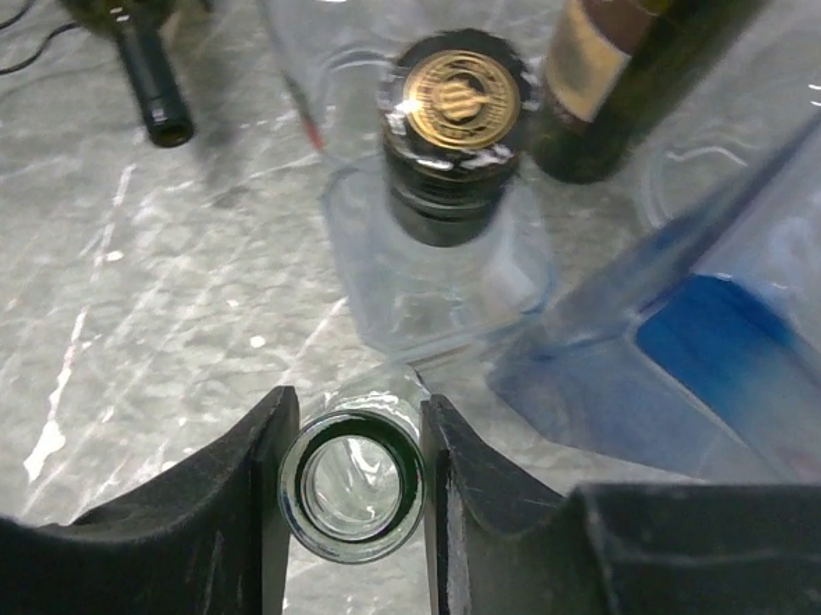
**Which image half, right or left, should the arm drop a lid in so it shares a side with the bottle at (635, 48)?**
right

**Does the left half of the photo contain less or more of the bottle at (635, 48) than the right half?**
less

